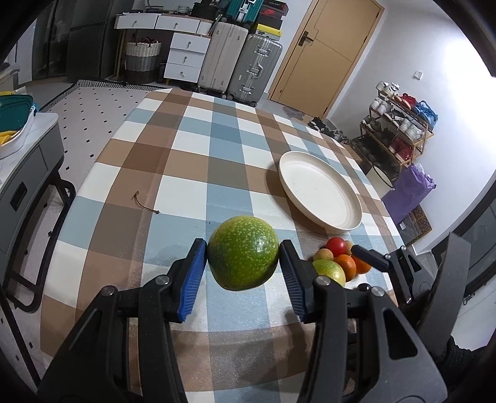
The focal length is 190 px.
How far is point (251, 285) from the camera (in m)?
0.105
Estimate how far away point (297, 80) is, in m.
2.061
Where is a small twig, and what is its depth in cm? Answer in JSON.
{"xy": [136, 193], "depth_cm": 21.3}
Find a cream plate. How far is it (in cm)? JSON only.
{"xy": [317, 189], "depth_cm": 36.1}
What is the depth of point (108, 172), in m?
0.215
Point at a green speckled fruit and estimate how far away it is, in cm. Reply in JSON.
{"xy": [243, 245], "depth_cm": 10.5}
